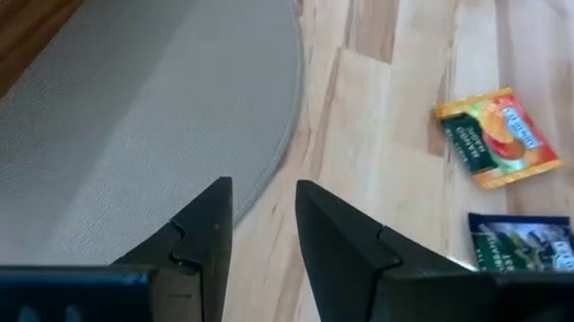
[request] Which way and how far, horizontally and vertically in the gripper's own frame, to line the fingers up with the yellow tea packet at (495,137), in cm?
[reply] Right by 17.0 centimetres and down by 3.0 centimetres
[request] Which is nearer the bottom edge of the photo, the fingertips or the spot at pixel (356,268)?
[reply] The spot at pixel (356,268)
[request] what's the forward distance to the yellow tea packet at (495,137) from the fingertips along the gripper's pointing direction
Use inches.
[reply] 5.4 inches
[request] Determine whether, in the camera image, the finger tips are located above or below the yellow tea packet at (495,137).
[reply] Below
